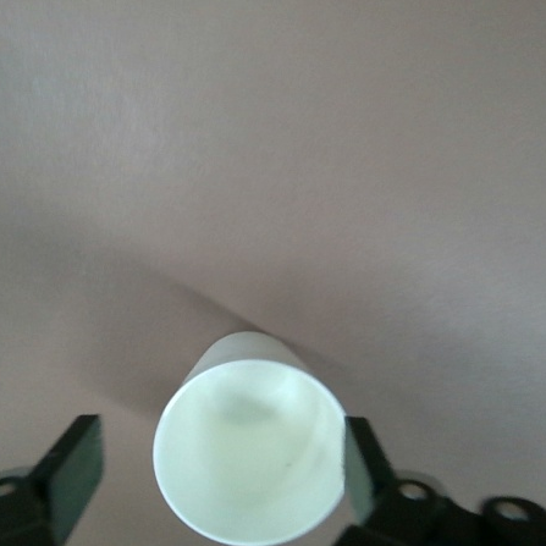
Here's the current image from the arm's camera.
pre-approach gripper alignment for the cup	Right 0.8 inches and down 1.5 inches.
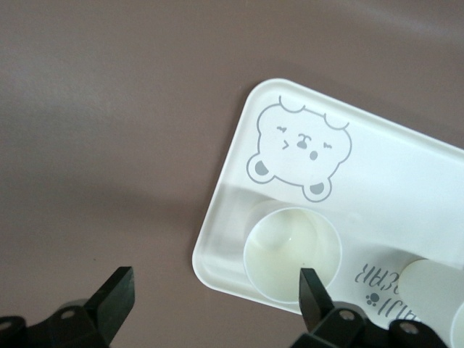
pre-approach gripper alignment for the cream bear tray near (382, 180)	Right 6.6 inches and up 1.8 inches.
